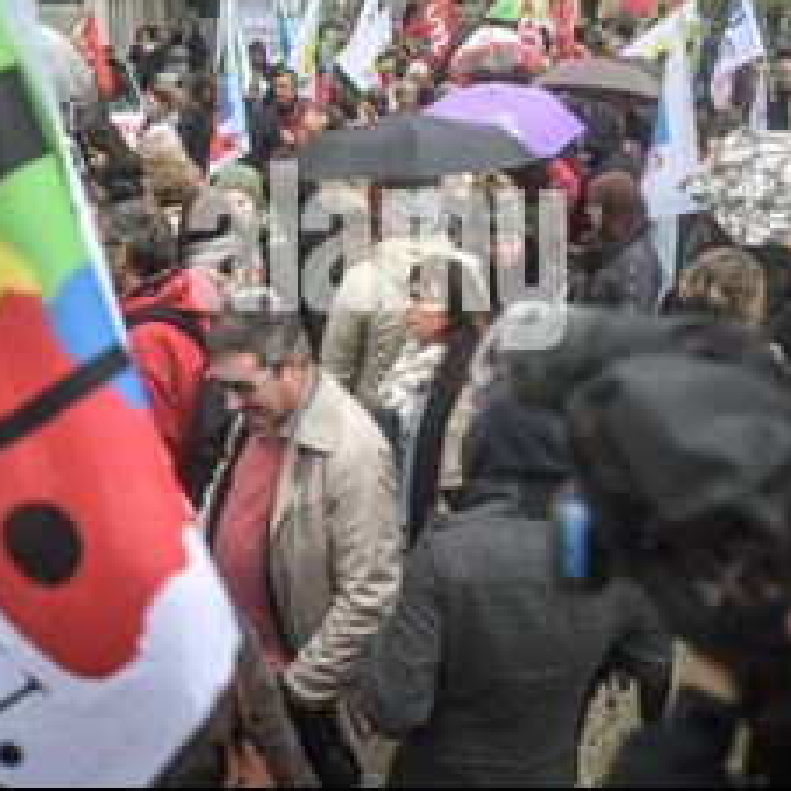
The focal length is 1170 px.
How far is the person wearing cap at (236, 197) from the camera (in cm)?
518.8
